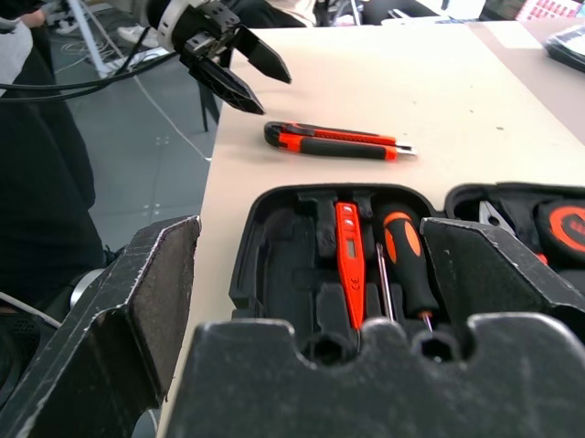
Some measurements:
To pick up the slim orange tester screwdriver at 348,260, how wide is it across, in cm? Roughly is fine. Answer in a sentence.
The span of the slim orange tester screwdriver at 348,260 from edge to edge is 2 centimeters.

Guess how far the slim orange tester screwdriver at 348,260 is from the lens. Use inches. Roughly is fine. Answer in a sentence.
In this image, the depth of the slim orange tester screwdriver at 348,260 is roughly 10 inches.

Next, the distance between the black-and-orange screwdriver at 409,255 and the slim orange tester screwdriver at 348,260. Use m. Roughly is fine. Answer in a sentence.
The black-and-orange screwdriver at 409,255 and the slim orange tester screwdriver at 348,260 are 0.04 meters apart.

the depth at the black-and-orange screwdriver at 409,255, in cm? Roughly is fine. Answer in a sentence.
Looking through the camera, the black-and-orange screwdriver at 409,255 is about 25 centimeters away.

